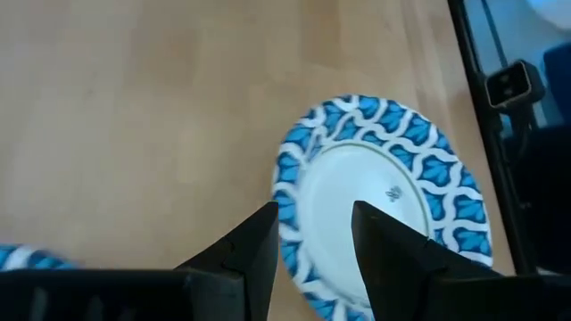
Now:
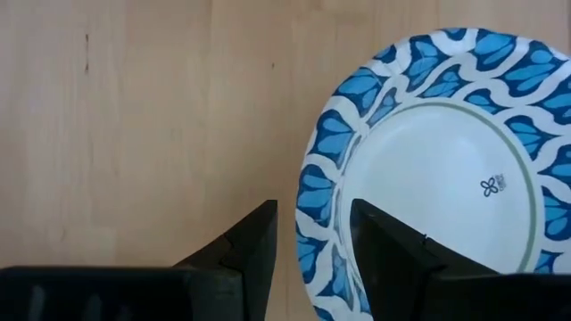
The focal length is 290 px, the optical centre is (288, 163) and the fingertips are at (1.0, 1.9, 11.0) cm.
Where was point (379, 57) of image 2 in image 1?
[306, 116]
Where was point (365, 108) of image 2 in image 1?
[303, 149]
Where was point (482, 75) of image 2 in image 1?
[367, 122]
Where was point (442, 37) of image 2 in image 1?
[339, 101]
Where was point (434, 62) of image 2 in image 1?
[339, 116]
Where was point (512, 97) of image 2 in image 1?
[387, 133]
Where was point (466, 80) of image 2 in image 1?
[359, 126]
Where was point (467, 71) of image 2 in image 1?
[358, 120]
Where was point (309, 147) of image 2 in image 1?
[274, 178]
